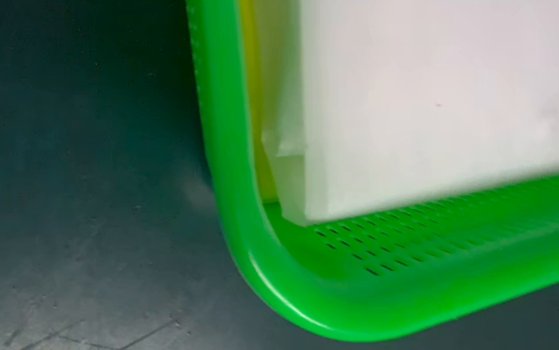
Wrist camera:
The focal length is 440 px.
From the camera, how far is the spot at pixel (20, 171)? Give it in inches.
7.3 inches

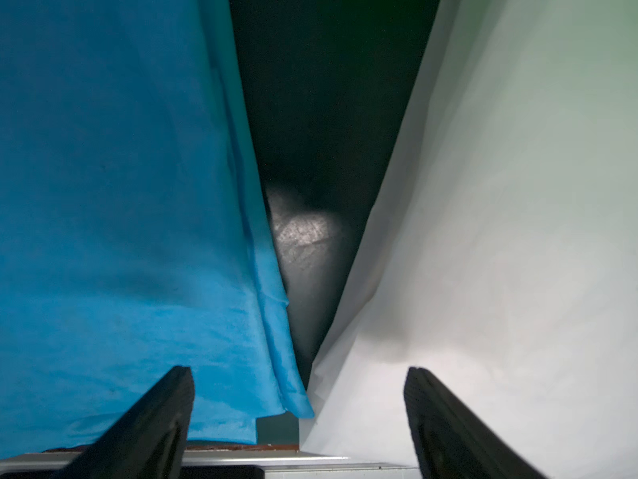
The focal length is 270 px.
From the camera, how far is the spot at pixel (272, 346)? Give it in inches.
5.2 inches

